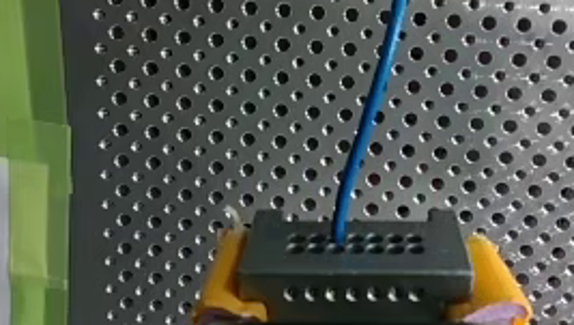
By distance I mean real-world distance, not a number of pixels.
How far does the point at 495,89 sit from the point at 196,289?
0.768 feet

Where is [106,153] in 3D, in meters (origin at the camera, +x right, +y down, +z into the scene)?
(-0.114, -0.005, 0.424)

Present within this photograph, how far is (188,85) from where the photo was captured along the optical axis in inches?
15.89

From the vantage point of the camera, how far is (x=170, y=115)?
16.32 inches

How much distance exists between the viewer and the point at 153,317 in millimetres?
453

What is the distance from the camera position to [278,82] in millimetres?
399

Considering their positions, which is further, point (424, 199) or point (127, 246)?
point (127, 246)

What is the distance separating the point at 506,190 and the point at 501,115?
0.050 m

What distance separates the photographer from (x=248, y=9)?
1.286 feet

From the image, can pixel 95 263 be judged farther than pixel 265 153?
Yes

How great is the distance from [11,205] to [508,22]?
1.099 ft

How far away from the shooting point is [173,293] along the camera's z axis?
1.472ft

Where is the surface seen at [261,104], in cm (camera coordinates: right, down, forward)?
(-1.6, -3.6, 40.1)

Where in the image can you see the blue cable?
(377,87)

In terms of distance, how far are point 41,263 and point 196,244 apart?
0.350ft

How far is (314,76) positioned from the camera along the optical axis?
1.330ft

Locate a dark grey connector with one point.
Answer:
(355, 263)

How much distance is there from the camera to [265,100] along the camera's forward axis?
0.400 meters
